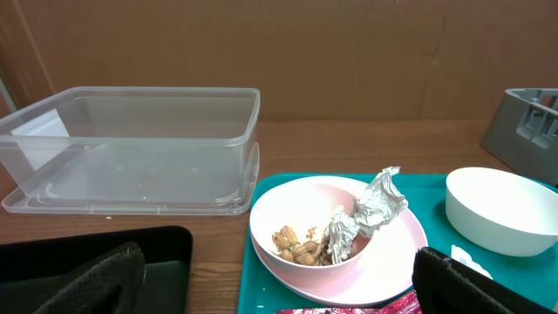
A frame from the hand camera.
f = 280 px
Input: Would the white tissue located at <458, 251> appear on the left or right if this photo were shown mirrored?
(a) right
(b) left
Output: b
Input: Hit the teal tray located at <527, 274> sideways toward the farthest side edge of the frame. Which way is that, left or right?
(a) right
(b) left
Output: b
